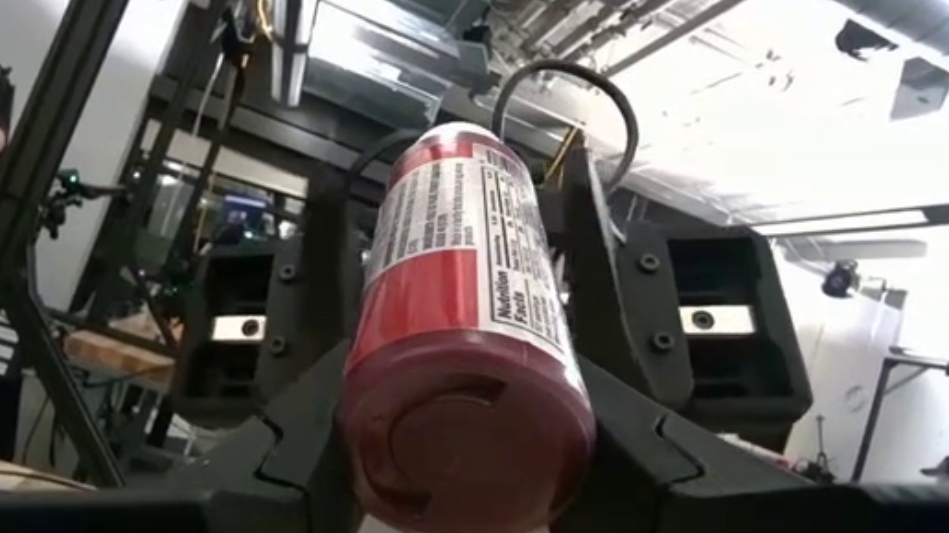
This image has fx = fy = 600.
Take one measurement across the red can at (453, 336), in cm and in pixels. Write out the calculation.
True size ≈ 3.1 cm
Opposite edges: (347, 360), (561, 312)
Size in pixels = √((561 − 347)² + (360 − 312)²) = 219 px
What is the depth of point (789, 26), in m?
2.843
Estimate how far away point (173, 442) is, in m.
2.792
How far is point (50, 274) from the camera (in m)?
3.210
